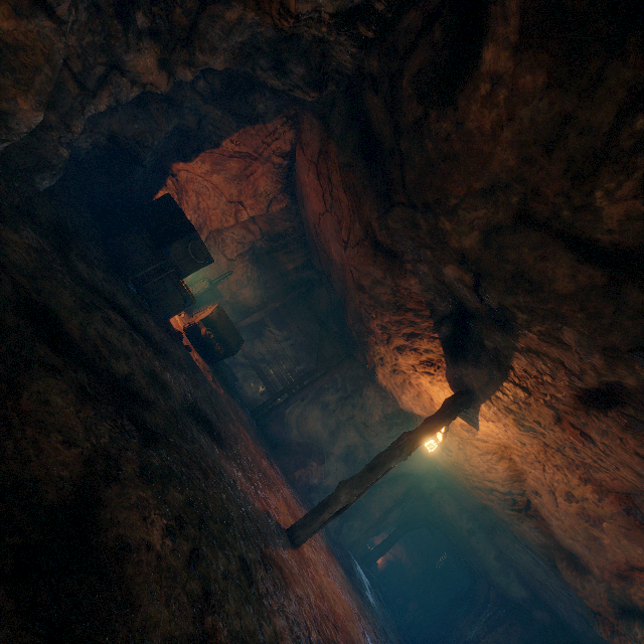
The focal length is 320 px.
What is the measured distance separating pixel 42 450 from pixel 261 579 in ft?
8.72

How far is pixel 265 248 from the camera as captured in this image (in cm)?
1304

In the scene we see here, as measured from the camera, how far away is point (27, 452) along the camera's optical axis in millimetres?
1812

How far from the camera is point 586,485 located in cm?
645

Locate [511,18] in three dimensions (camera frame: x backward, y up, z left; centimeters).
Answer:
(-284, 268, -167)

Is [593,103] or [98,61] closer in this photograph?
[593,103]

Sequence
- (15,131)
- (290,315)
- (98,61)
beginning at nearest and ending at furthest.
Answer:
(15,131)
(98,61)
(290,315)

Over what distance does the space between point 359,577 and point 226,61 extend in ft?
50.8

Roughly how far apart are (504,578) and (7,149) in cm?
1897

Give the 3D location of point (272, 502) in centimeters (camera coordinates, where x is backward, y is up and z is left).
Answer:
(-664, -373, 103)

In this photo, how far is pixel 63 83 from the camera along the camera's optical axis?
4.34m

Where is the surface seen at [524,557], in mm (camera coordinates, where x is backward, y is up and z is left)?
(-11289, -8273, -7109)

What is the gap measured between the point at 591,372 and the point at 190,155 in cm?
1053

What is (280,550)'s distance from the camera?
5129mm

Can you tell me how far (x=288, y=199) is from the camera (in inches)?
417

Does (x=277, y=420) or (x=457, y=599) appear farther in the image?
(x=457, y=599)

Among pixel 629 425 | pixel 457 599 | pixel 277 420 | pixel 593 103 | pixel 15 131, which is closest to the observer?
pixel 593 103

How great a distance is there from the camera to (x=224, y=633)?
92.3 inches

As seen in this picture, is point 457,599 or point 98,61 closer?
point 98,61

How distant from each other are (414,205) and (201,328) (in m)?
6.69

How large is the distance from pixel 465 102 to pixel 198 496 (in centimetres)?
490

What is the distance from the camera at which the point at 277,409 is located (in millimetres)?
11812

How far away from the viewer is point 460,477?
33.6 feet
